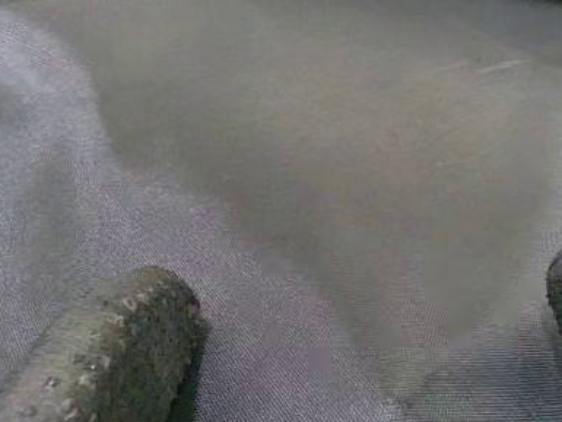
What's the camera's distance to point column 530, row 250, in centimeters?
Somewhere near 13.2 cm.
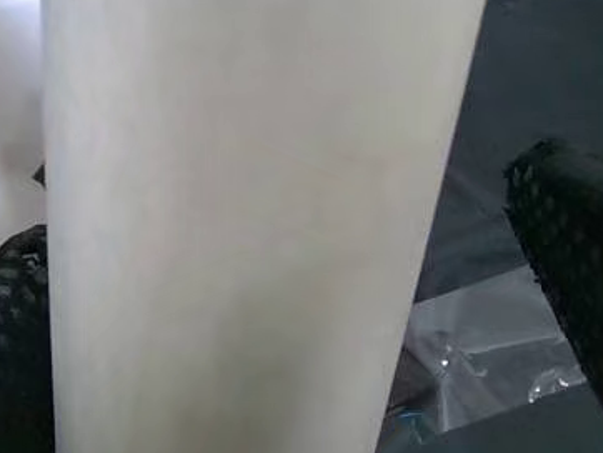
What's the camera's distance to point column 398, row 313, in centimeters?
Somewhere near 6.9 cm.
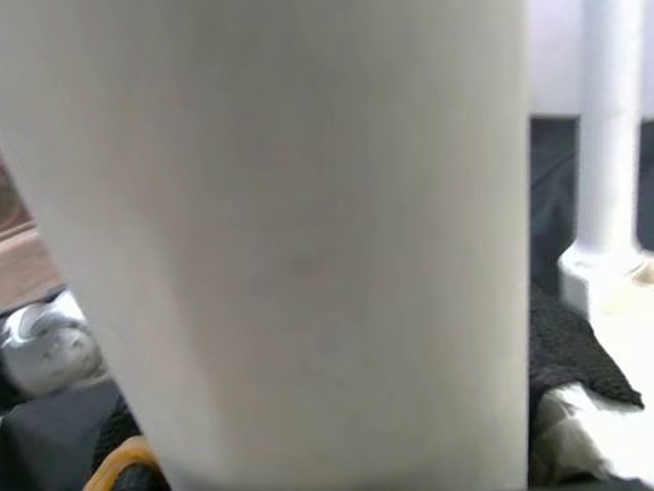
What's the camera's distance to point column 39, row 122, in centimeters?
Somewhere near 4.6 cm.
